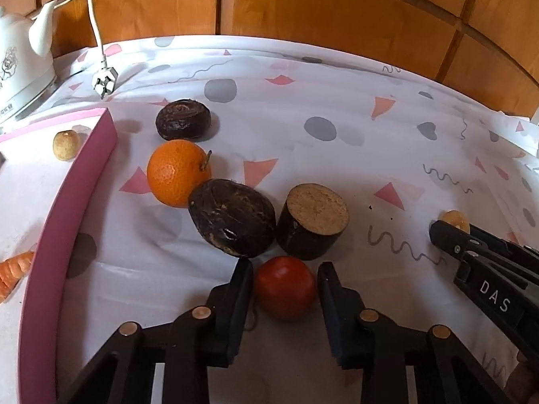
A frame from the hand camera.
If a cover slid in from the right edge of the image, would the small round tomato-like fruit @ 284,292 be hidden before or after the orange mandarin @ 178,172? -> before
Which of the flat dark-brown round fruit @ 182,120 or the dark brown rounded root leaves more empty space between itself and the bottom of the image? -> the flat dark-brown round fruit
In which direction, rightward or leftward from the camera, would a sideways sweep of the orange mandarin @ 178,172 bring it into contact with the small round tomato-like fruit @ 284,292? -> rightward
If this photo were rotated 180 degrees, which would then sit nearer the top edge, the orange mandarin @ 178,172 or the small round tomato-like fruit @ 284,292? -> the small round tomato-like fruit
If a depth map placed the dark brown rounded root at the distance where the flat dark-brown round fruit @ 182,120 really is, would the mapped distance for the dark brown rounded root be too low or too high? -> too high
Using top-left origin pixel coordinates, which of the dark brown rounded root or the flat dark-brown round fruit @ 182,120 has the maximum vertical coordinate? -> the dark brown rounded root
